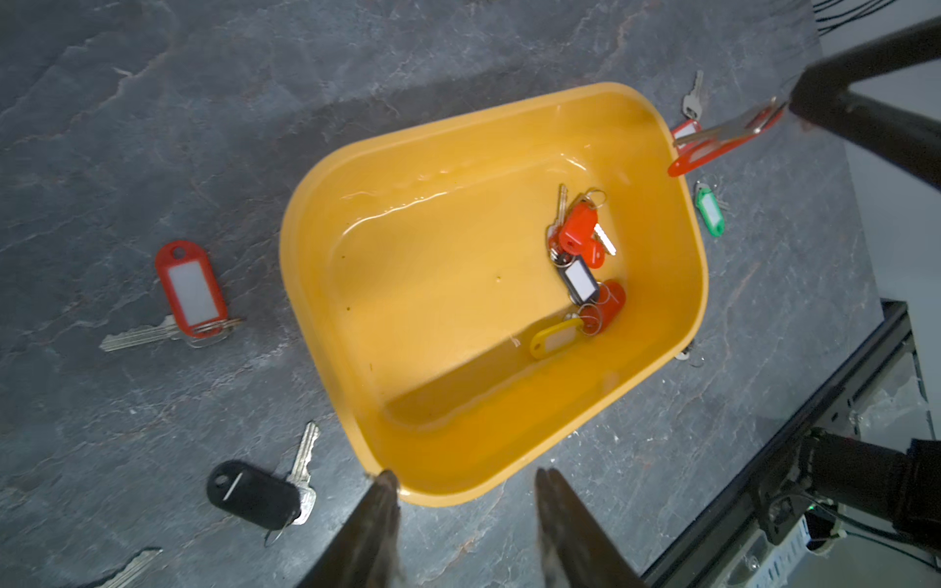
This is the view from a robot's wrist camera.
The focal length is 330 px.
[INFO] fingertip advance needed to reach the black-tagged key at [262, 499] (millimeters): 51
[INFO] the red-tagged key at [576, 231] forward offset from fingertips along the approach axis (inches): 7.2
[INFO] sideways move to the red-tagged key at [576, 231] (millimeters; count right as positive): 83
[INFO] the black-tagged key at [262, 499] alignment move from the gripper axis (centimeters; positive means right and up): [-11.1, -8.5]
